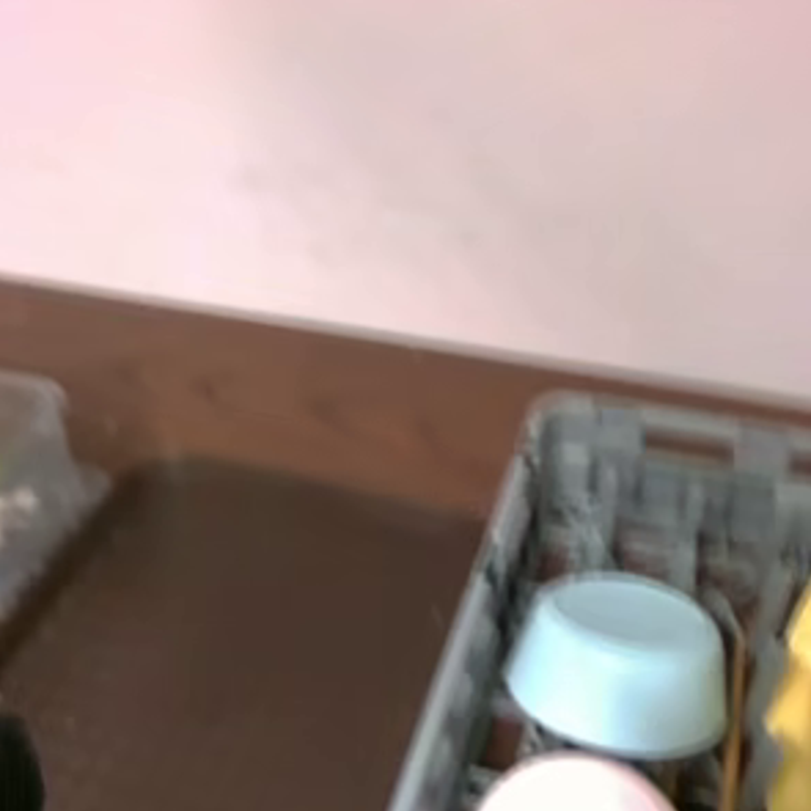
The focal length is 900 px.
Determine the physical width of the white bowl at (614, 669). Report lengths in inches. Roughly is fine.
4 inches
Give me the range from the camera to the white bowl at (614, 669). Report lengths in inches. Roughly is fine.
17 inches
